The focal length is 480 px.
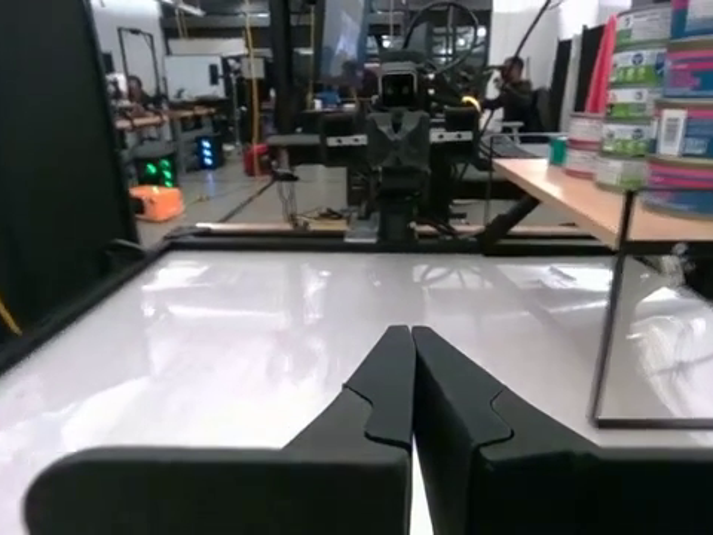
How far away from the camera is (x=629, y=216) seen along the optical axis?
0.313 m

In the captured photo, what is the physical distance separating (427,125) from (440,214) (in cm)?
31.8

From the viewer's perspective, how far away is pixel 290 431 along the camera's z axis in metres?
0.369

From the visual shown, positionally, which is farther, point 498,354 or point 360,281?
point 360,281

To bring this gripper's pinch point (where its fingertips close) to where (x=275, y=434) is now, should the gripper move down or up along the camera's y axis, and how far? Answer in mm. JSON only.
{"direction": "down", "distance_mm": 107}

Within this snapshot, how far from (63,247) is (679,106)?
1749 mm

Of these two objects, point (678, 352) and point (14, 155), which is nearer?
point (678, 352)

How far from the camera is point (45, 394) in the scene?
0.422 meters

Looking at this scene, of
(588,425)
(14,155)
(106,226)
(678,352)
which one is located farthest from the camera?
(106,226)

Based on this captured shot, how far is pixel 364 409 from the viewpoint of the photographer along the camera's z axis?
0.068 metres

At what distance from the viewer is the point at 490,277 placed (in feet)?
2.202

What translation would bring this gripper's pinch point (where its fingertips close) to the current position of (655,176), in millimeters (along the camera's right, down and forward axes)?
(221, -91, 259)

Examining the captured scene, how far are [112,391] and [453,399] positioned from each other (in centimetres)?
43.1

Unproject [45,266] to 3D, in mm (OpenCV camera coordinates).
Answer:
(-1014, -2, 1574)

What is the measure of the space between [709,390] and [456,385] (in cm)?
44.6

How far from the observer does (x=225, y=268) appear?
2.381 ft

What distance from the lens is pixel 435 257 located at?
0.754 meters

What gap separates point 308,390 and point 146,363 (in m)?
0.169

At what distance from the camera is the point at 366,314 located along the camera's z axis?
0.561m

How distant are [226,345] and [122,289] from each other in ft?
0.801

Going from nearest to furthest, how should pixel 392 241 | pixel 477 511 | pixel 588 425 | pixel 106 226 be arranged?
pixel 477 511
pixel 588 425
pixel 392 241
pixel 106 226

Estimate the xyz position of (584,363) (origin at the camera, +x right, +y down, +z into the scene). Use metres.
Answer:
(0.216, 0.091, 0.448)

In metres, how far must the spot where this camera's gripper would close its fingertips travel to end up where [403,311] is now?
0.462

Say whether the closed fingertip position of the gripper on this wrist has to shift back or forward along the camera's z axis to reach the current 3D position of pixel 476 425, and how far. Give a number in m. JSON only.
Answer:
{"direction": "back", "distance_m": 0.046}

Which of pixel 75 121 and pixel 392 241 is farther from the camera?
pixel 75 121

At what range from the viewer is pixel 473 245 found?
771 millimetres

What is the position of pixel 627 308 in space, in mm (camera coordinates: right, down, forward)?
(323, 49, 563)
